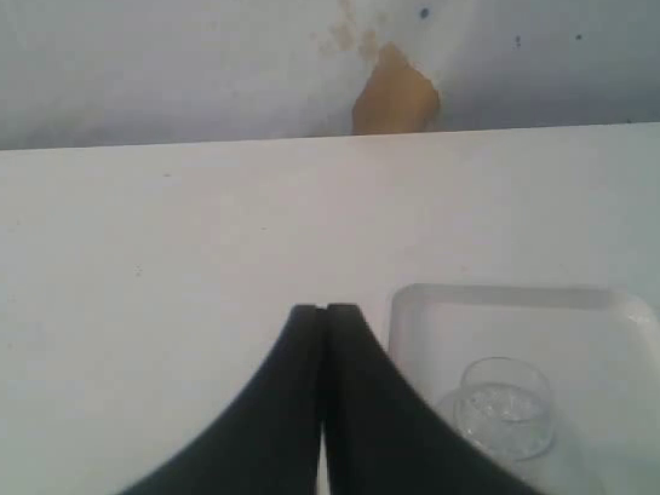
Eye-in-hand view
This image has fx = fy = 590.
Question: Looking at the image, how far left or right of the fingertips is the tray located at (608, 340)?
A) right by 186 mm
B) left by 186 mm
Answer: A

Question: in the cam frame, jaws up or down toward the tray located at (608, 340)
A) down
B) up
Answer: A

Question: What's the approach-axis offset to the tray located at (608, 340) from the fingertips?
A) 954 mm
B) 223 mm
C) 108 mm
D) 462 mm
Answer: B

